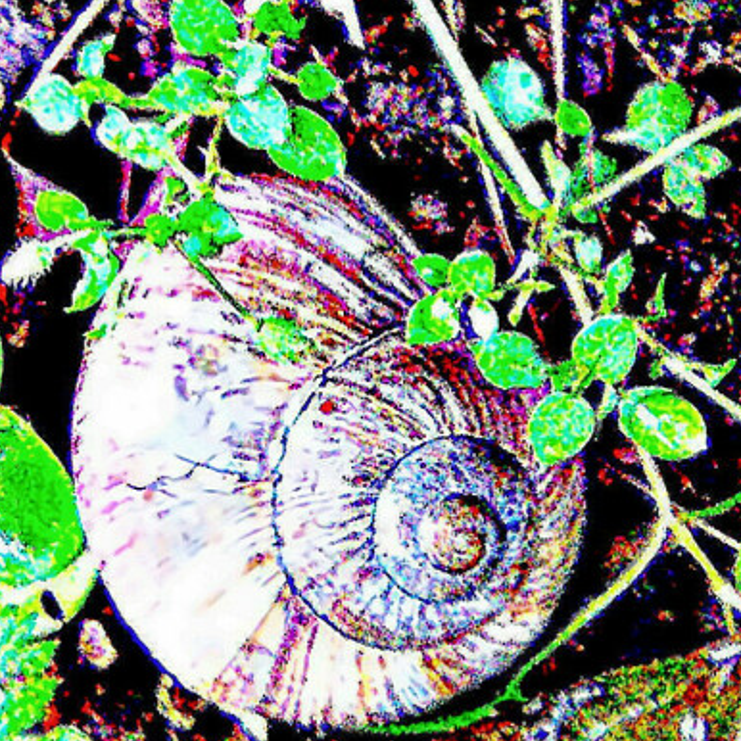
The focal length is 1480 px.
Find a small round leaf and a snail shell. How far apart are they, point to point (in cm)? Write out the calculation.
Small round leaf: at (663, 423), depth ≈ 10.8 cm
Snail shell: at (311, 475), depth ≈ 10.3 cm
Offset in the image plane ≈ 2.6 cm
Depth offset = 10.8 - 10.3 = 0.5 cm
Straight-line distance = √(offset in the image plane² + depth offset²) = √(2.6² + 0.5²) = 2.6 cm
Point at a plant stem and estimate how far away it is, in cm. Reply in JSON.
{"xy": [669, 154], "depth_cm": 11.1}
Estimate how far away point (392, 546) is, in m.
0.102
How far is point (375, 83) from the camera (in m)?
0.115
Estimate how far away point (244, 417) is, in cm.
10.5
